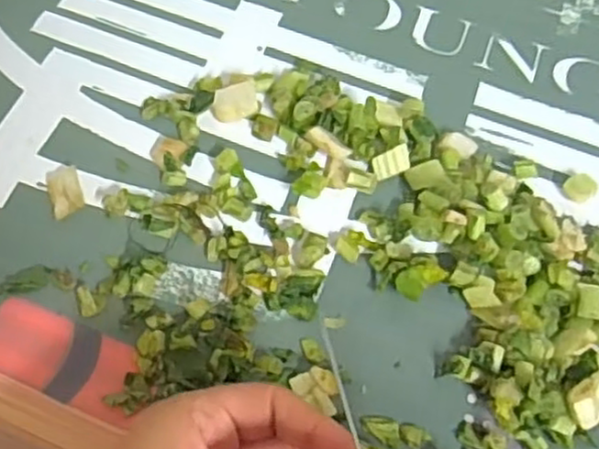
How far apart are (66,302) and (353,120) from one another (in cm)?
18.1

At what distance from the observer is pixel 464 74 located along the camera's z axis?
0.442m

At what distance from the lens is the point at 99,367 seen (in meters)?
0.314

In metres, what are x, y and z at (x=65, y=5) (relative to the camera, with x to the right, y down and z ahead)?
(-0.145, -0.135, 0.422)

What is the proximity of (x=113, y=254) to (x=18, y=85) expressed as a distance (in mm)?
123

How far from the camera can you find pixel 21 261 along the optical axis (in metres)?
0.333

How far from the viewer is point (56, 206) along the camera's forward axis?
0.347m

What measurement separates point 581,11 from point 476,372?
0.855 feet

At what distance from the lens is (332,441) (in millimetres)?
250

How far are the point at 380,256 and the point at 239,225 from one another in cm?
7.2

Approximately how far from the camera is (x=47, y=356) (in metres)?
0.314

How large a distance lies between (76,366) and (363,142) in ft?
0.622

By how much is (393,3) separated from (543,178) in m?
0.144

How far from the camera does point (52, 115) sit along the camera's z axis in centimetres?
37.9

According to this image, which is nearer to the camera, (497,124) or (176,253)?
(176,253)

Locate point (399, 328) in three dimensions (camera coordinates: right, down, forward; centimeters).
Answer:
(4.6, 5.1, 35.6)

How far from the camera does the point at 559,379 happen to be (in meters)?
0.340

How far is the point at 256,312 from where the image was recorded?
1.122 feet

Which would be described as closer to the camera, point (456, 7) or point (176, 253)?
point (176, 253)

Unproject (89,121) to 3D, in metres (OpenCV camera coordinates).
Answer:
(-0.118, -0.058, 0.382)
